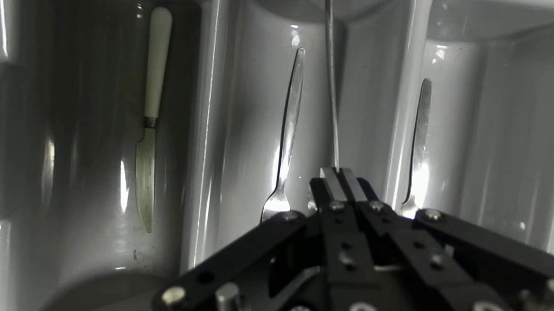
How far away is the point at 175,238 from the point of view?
12.22 inches

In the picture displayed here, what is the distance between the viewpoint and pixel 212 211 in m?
0.224

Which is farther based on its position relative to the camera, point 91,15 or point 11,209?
point 91,15

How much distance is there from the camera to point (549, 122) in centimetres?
25.1

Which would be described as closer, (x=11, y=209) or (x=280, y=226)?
(x=280, y=226)

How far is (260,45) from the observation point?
293 mm

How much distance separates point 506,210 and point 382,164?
0.142 metres

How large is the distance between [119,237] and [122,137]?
91mm

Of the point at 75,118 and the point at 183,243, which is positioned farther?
the point at 183,243

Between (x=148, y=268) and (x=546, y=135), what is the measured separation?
0.350 m

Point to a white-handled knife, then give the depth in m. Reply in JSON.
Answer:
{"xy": [152, 102], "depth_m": 0.290}

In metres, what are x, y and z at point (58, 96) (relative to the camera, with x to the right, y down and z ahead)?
(-0.157, -0.043, 0.237)

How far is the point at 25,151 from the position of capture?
0.213 meters

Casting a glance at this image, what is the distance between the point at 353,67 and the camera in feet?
0.941

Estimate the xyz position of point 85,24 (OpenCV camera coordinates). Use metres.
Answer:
(-0.147, -0.101, 0.252)

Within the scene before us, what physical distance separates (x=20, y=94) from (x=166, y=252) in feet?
0.578

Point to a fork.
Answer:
(332, 77)

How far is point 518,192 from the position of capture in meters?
0.276

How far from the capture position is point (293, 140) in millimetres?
307
